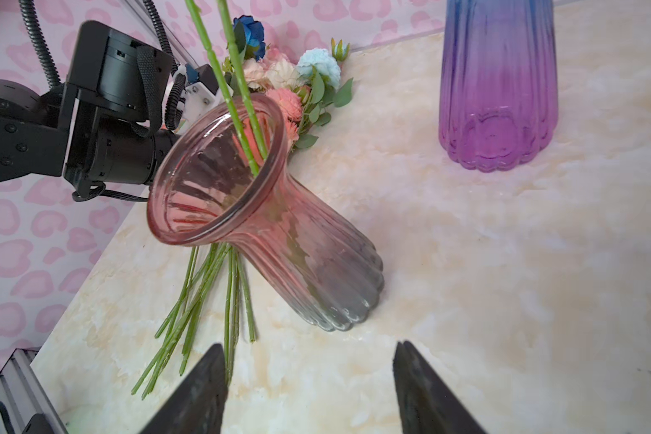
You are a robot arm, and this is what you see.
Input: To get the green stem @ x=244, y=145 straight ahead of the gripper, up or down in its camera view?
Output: up
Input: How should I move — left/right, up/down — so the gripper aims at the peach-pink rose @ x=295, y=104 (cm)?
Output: left by 1.5; up by 0.8
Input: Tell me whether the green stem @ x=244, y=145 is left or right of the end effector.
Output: left
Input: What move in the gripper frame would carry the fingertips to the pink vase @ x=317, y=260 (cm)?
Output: right by 1.0; down by 5.0; forward by 11.1
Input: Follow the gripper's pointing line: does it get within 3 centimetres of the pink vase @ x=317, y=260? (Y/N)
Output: N
